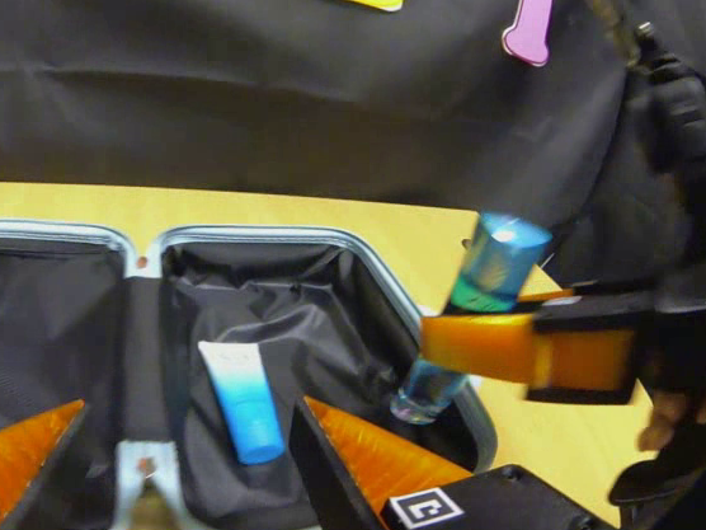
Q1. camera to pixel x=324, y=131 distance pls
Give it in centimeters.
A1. 55.2

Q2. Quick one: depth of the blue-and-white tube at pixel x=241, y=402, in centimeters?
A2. 25.9

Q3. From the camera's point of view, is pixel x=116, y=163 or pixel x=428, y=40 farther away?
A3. pixel x=428, y=40

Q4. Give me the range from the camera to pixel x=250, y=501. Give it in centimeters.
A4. 21.3

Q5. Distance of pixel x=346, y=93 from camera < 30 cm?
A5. no

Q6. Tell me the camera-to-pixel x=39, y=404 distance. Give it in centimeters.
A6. 18.1

